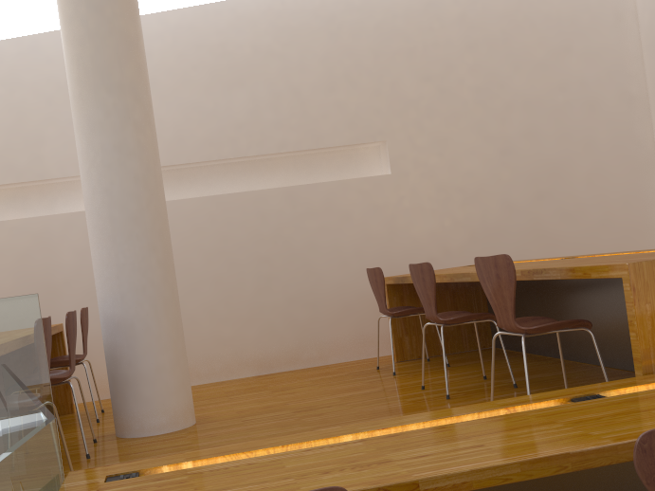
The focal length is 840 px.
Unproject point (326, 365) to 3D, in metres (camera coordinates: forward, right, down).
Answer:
(6.33, -0.01, 0.91)

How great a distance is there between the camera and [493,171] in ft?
22.0

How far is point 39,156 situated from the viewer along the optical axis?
19.8 feet

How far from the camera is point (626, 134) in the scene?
6.94 m

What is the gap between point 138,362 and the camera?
425 cm

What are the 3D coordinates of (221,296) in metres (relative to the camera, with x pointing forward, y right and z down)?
(6.23, -0.79, 0.38)

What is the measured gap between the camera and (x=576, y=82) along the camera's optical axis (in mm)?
6872

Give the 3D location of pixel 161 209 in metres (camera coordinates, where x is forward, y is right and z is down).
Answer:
(4.41, -0.88, -0.19)

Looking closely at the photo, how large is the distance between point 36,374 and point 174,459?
1.59 feet

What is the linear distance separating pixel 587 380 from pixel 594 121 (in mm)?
3257

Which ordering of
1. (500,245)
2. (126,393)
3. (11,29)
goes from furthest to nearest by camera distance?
(500,245) > (11,29) > (126,393)

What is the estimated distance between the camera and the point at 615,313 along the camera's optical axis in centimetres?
439

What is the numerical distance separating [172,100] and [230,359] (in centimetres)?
197

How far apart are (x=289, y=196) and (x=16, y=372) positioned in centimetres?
404

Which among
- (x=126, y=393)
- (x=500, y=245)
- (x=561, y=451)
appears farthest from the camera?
(x=500, y=245)

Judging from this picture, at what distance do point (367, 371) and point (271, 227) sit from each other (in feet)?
4.49

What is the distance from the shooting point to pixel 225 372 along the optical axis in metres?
6.21

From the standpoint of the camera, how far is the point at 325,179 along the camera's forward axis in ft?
21.8

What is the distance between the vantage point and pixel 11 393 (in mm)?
2446

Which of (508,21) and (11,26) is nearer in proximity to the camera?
(11,26)

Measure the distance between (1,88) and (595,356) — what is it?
14.5 feet

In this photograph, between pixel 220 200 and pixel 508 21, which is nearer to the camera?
pixel 220 200

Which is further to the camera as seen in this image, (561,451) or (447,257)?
(447,257)
